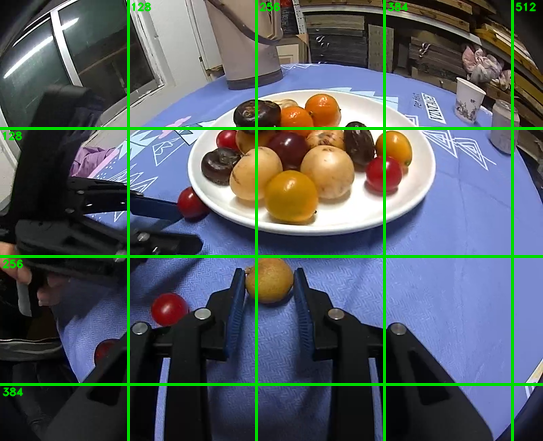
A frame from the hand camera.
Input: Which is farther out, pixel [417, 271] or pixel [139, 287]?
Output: Pixel [139, 287]
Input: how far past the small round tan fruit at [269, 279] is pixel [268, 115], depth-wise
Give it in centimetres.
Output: ~6.1 centimetres
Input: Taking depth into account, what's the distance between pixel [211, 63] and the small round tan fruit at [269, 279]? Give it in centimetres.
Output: ~174.5 centimetres
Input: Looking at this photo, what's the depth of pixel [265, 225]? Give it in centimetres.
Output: ~12.8 centimetres
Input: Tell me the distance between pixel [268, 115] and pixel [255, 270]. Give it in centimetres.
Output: ~13.8 centimetres
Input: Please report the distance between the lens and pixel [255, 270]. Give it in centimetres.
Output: ~12.0 centimetres
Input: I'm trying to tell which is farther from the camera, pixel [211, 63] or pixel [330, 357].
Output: Pixel [211, 63]
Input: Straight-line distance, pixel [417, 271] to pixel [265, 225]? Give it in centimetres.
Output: ~11.6 centimetres
